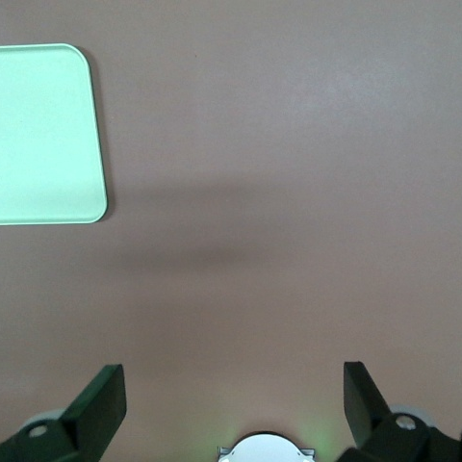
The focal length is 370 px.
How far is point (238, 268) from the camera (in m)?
0.61
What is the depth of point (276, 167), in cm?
56.8
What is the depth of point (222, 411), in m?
0.69
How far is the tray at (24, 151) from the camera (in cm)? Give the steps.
True span ≈ 27.0 cm
Edges: (24, 45), (28, 223)
Span in pixels = sqrt((28 - 24)^2 + (223 - 45)^2) = 178 px
Distance from the camera = focal length * true span / span in pixels = 370 * 27.0 / 178 = 56.1 cm
